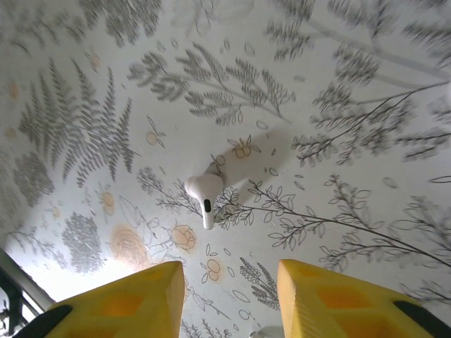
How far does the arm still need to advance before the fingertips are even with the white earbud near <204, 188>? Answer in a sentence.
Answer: The forward offset of the white earbud near <204, 188> from the gripper's fingertips along the approach axis is 5.5 cm.
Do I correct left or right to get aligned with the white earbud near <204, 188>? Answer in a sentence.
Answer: The white earbud near <204, 188> is positioned to the gripper's left.
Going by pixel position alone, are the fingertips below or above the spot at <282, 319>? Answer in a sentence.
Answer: In the camera image, the fingertips are above the spot at <282, 319>.
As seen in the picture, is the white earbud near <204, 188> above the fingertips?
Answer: Yes.
